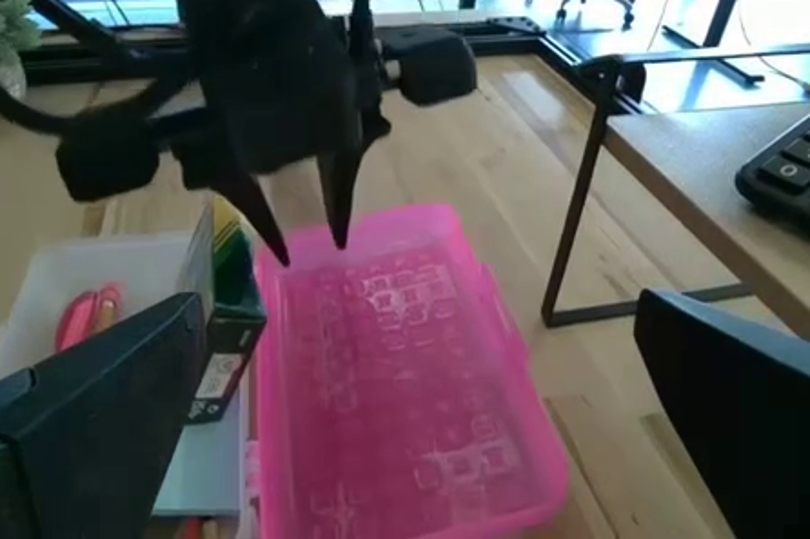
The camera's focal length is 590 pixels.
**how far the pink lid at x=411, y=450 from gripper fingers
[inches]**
8.6 in.

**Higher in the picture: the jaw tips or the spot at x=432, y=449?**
The jaw tips.

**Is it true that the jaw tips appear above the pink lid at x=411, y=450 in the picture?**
Yes.

